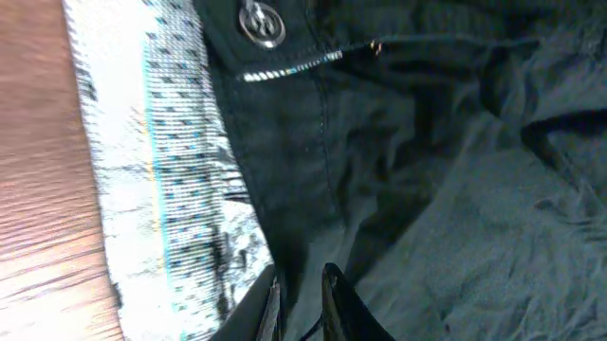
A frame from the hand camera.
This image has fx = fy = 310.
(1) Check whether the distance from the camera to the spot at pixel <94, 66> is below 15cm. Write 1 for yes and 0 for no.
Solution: 1
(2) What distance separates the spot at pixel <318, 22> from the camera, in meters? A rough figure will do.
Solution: About 0.13m
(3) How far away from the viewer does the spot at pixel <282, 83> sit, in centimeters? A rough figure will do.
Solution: About 13cm
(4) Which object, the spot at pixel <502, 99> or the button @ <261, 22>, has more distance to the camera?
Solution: The spot at pixel <502, 99>
